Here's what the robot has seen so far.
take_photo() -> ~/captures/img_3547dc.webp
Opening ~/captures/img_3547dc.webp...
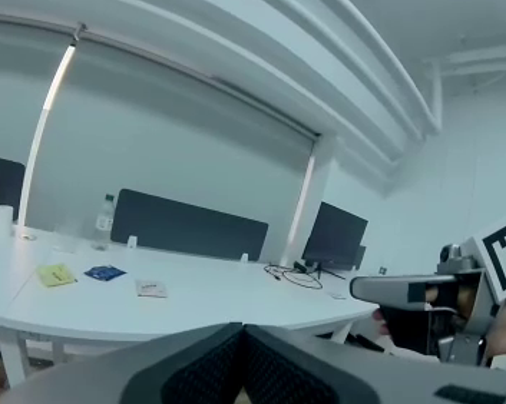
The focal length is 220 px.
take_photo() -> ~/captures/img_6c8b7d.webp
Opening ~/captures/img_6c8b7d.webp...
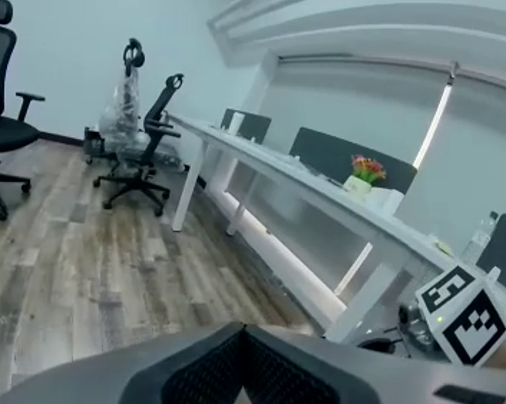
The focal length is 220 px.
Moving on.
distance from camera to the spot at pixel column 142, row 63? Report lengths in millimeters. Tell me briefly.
About 1443 mm.
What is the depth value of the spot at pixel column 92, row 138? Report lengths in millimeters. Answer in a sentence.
The spot at pixel column 92, row 138 sits about 2128 mm away.
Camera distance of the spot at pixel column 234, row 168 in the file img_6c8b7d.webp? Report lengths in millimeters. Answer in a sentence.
It's 2616 mm away.
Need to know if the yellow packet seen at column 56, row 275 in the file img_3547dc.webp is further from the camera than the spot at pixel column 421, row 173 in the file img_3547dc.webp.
No
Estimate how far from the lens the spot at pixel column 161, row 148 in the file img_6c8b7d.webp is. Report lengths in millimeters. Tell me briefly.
About 1551 mm.
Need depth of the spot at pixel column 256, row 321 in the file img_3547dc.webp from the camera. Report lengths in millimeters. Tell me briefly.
Around 580 mm.
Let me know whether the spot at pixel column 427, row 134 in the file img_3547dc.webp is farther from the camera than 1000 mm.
Yes
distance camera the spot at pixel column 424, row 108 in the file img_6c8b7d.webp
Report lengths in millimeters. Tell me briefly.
1114 mm.
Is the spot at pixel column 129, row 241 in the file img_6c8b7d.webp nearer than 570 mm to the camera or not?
No
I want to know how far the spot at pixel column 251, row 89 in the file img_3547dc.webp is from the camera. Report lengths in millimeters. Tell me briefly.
Depth: 1316 mm.
